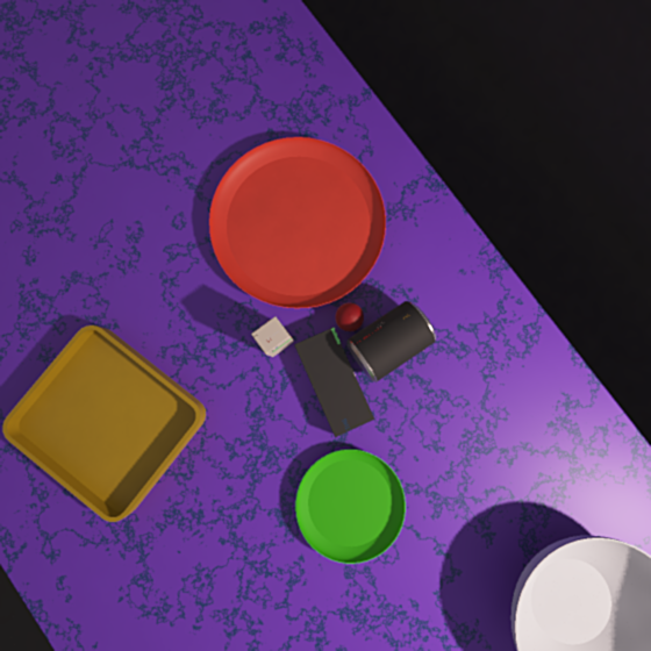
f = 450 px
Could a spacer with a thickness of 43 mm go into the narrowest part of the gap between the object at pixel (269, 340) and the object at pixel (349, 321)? Yes
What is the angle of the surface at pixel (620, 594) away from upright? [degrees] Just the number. 54
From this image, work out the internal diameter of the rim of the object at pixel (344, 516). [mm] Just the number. 154
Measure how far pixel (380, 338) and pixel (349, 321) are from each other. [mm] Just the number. 58
